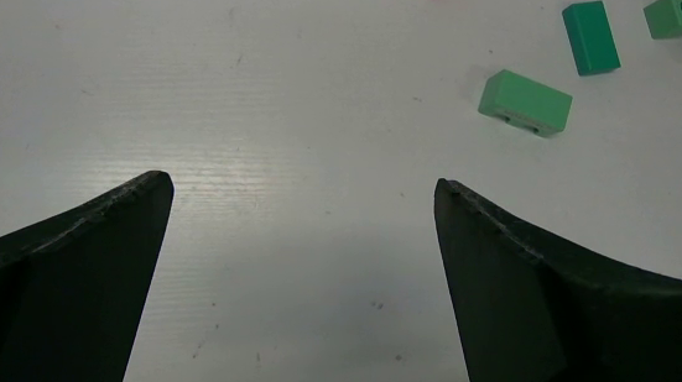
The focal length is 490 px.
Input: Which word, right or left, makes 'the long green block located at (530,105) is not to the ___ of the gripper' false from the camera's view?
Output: right
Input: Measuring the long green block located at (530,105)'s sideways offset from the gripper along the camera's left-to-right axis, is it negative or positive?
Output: positive
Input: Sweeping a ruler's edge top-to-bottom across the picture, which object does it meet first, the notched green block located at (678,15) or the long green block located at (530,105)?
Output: the notched green block
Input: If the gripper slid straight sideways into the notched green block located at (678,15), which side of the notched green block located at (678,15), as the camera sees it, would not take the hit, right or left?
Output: right
